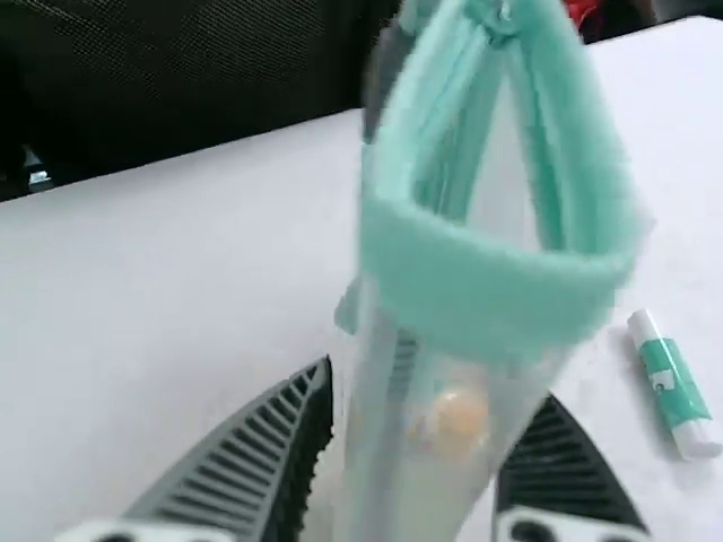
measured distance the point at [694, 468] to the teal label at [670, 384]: 0.043 m
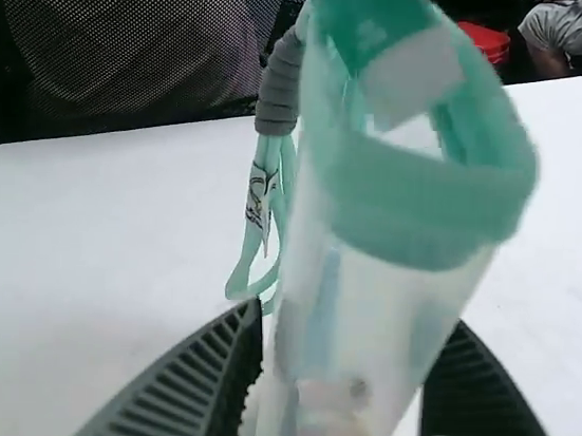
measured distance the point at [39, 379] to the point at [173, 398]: 0.173 m
